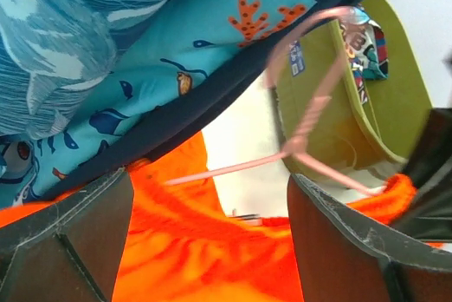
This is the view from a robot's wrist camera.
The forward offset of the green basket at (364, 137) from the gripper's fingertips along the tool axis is 23.9 centimetres.
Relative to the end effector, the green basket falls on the right.
